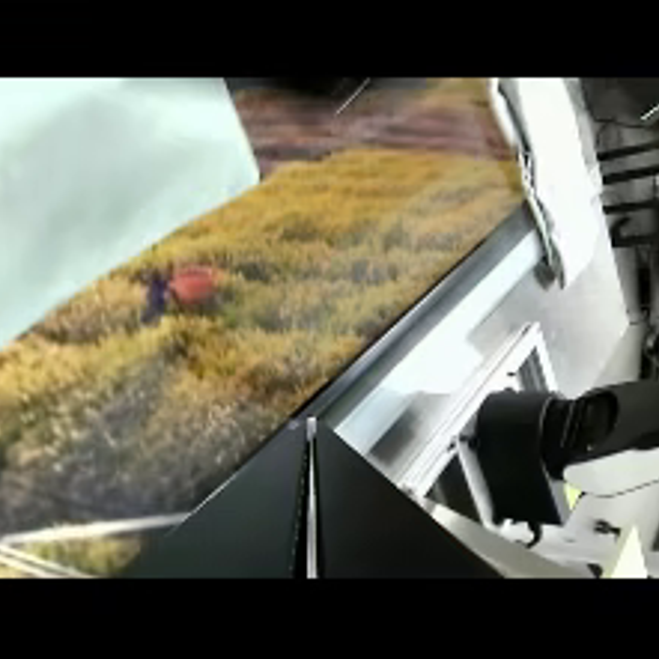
Say whether the surface at [606, 305] is located less than 60 centimetres from the camera that shot this. (Y/N)
Answer:
N
Say whether the surface at [523, 141] is located less than 40 centimetres from the camera that shot this. (Y/N)
Answer:
N
Say whether the surface at [254, 207] is located less than 90 centimetres from the camera that shot this. (Y/N)
Answer:
Y
Say whether the surface at [251, 156] is located less than 100 centimetres from the camera that shot this. (Y/N)
Answer:
Y
Say whether the surface at [571, 305] is located less than 200 centimetres from the camera that shot this. (Y/N)
Answer:
Y
Say whether the surface at [383, 386] is located less than 40 centimetres from the camera that shot this. (Y/N)
Answer:
N
Estimate depth: the surface at [347, 257]. Measure in centimeters. A rough figure will do. Digits only.
Answer:
65
